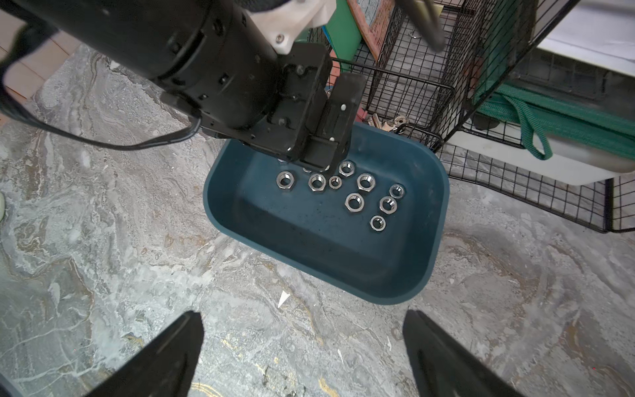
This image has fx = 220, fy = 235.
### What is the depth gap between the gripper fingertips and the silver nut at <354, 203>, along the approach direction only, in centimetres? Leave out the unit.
19.8

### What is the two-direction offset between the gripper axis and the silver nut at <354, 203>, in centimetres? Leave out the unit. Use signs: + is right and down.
[6.2, 5.2]

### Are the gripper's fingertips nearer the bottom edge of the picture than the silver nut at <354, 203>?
yes

